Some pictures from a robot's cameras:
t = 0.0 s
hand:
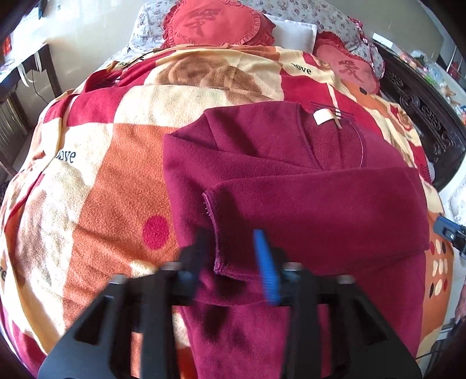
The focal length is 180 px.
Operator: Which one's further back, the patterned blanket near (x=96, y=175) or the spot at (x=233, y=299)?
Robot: the patterned blanket near (x=96, y=175)
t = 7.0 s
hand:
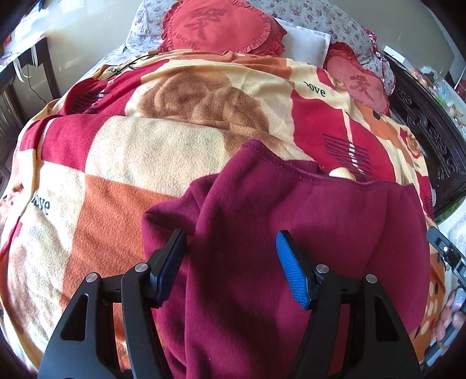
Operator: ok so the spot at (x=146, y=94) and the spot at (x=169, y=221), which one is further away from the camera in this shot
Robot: the spot at (x=146, y=94)
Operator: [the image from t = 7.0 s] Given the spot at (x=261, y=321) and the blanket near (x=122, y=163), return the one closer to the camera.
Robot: the spot at (x=261, y=321)
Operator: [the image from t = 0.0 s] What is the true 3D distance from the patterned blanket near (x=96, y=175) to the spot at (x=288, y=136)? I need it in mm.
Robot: 226 mm
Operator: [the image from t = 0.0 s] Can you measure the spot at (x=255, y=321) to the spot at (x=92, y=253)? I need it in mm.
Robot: 165 mm
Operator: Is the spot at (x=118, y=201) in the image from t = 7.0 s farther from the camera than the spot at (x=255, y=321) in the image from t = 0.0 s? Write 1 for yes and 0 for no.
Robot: 1
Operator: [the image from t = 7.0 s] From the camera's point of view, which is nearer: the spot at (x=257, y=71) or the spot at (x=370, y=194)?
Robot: the spot at (x=370, y=194)
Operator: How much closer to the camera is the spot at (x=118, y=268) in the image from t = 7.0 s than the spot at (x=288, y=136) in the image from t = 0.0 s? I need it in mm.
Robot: 52 mm
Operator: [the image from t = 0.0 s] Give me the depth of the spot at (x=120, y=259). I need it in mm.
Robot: 135 mm
